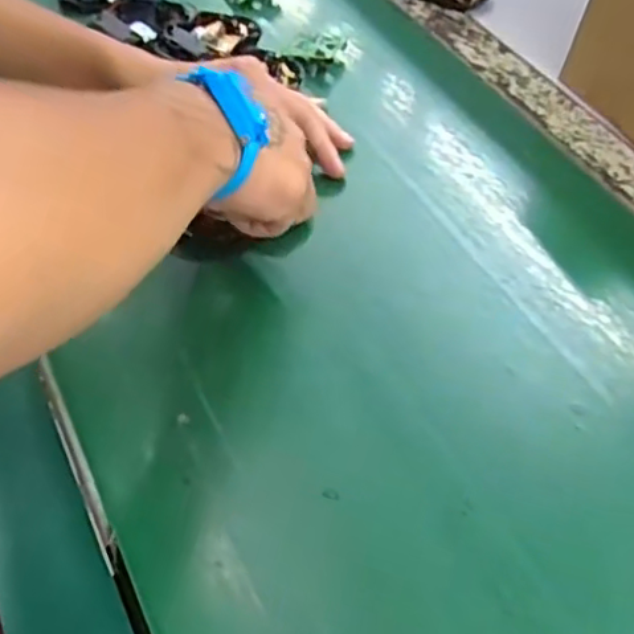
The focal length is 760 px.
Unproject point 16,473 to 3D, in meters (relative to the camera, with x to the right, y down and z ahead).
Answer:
(-0.148, 0.077, 0.368)

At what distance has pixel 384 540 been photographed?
0.373 meters

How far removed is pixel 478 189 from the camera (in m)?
0.550

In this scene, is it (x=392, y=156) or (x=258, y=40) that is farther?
(x=258, y=40)

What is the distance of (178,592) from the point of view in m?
0.358

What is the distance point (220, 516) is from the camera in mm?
375

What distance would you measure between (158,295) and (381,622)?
225 millimetres

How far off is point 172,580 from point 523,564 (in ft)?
0.551

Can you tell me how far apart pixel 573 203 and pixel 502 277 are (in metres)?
0.095

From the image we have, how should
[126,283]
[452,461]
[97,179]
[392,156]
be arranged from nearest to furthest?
[97,179], [126,283], [452,461], [392,156]

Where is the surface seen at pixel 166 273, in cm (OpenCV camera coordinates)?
(-9.5, -2.7, 47.6)

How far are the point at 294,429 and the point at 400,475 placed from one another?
60 mm

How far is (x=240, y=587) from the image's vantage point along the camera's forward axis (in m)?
0.363

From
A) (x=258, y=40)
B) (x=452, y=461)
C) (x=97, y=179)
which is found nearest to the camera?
(x=97, y=179)

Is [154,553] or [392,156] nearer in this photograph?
[154,553]

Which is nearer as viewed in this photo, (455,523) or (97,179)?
(97,179)

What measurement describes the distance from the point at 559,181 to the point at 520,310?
131 mm

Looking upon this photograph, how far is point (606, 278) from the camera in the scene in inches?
20.09

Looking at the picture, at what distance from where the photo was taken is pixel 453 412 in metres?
0.426

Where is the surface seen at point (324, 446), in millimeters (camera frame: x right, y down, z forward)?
(4, 68, 400)

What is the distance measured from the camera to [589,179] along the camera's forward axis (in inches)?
22.27

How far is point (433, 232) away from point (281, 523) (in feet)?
0.770

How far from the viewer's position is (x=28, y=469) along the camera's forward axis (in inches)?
14.62
